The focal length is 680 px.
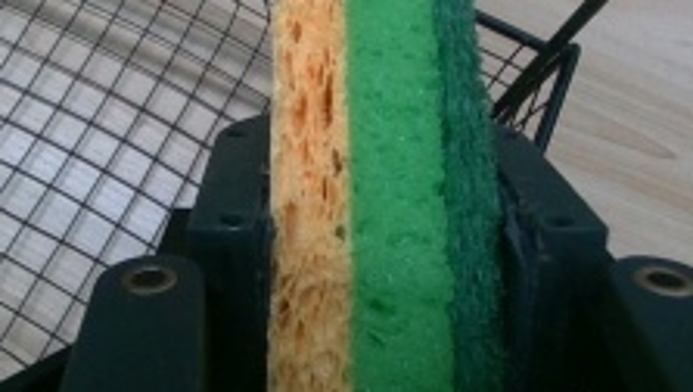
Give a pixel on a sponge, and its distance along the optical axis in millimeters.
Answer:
(386, 206), 77 millimeters

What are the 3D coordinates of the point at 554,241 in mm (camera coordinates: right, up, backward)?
(23, -5, -76)

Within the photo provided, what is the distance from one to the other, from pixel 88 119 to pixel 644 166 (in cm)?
19.6

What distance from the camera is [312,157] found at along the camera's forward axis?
0.079m

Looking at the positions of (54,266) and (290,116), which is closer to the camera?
(290,116)

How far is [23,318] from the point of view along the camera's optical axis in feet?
0.683

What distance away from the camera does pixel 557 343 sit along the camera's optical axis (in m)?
0.079

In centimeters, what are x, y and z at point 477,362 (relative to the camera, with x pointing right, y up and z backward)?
(1.4, -1.8, -7.5)

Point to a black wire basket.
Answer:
[35, 110]

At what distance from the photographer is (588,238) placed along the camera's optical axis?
77mm

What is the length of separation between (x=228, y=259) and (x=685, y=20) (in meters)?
0.248

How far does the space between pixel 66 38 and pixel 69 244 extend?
75mm

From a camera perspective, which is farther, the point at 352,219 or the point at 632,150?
the point at 632,150

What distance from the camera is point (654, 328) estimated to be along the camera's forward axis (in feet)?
0.219

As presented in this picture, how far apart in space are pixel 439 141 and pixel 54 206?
17.5cm

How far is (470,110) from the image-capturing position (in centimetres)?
8.2

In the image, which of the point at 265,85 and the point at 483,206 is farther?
the point at 265,85

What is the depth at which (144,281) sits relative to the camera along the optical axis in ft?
0.239

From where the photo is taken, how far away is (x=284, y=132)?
8.1 cm
